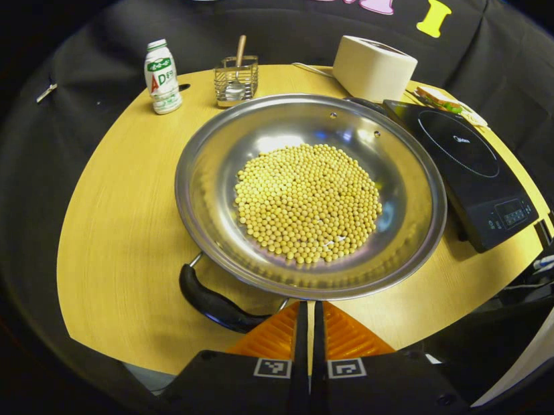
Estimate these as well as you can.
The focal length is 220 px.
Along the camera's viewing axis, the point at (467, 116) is 412 mm out.
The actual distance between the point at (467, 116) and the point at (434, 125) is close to 361 mm.
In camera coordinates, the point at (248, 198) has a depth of 232 mm.
